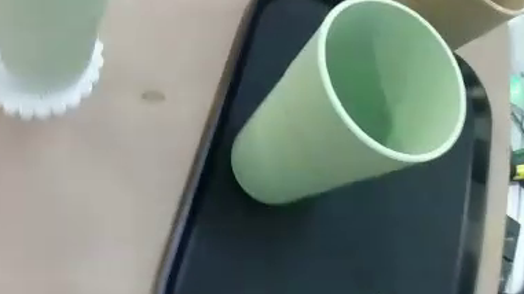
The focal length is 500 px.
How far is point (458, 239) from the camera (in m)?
0.410
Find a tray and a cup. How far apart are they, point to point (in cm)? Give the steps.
Tray: pixel (266, 289), depth ≈ 34.0 cm
Cup: pixel (367, 103), depth ≈ 30.2 cm
Gap in the image plane ≈ 14.0 cm
Depth gap = 34.0 - 30.2 = 3.8 cm
Total distance = sqrt(gap in the image plane^2 + depth gap^2) = sqrt(14.0^2 + 3.8^2) = 14.5 cm
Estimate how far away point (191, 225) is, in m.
0.333
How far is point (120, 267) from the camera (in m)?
0.313
